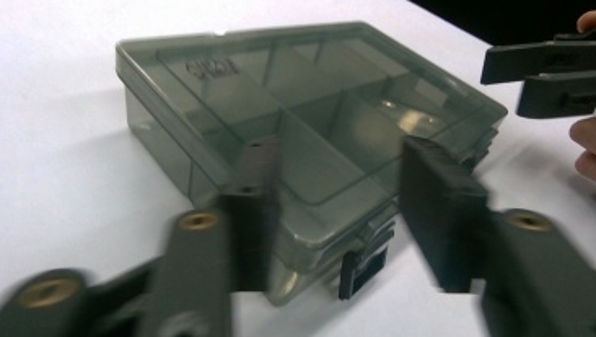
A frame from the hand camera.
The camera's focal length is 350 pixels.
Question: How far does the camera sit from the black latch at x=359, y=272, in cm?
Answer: 14.5 cm

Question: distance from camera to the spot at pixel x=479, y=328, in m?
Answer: 0.156 m

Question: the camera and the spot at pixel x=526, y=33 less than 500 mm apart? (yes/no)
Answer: no

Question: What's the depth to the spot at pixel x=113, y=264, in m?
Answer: 0.134 m

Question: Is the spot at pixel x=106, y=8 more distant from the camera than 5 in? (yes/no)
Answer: yes

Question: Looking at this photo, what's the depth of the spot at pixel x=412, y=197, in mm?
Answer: 94 mm

